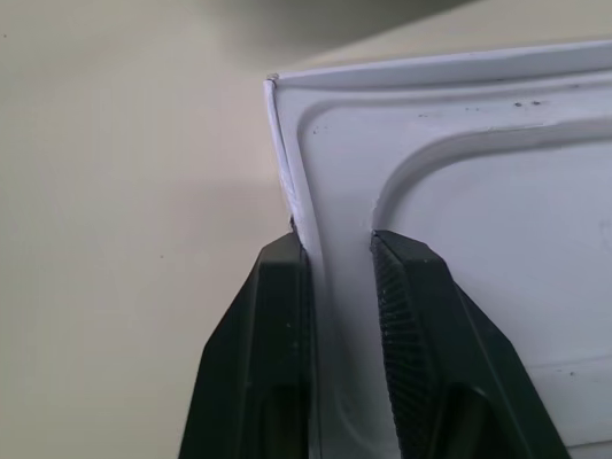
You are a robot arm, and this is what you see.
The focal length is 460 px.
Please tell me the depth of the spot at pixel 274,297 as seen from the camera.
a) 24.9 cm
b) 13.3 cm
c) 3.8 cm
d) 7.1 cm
d
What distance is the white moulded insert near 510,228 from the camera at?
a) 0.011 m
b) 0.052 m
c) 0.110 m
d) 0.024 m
c
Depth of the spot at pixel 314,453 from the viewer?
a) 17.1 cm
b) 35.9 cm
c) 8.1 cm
c
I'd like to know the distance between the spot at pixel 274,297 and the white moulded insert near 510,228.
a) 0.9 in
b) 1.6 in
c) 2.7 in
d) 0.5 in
c
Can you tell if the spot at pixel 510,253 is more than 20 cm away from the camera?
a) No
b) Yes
a
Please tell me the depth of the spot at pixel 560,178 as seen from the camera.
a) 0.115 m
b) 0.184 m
a
